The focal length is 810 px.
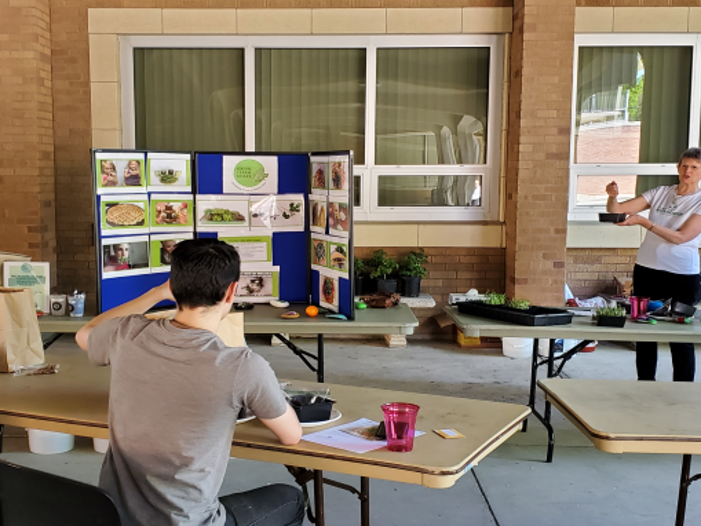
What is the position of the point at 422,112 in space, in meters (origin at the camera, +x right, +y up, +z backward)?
(0.68, 1.44, -7.76)

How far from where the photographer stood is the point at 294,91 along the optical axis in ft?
25.1

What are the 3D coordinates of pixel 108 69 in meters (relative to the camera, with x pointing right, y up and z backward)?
(-2.24, 1.79, -7.34)

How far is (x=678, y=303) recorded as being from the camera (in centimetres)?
487

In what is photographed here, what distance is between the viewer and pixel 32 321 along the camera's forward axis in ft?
11.1

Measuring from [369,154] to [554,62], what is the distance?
1830mm

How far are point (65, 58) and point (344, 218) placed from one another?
414 centimetres

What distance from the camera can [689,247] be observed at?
5.12 m

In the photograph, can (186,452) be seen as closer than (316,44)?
Yes

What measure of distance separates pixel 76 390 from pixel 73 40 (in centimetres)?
513

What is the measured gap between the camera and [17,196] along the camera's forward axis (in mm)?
7042

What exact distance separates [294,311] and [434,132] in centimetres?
352

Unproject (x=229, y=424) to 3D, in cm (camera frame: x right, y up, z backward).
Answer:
(-34, -45, -221)

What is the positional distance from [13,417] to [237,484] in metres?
1.64

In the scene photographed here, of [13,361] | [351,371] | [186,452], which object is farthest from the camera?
[351,371]

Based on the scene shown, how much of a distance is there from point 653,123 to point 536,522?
5.31m

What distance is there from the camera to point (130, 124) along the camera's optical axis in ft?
24.6

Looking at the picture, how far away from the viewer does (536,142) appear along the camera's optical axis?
729 centimetres

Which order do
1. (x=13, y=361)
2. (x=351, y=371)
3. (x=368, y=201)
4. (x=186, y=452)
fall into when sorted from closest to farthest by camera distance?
(x=186, y=452) → (x=13, y=361) → (x=351, y=371) → (x=368, y=201)

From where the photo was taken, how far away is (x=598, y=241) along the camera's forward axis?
26.1 feet

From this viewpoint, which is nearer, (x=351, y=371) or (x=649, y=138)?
(x=351, y=371)

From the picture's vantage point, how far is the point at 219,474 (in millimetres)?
2267
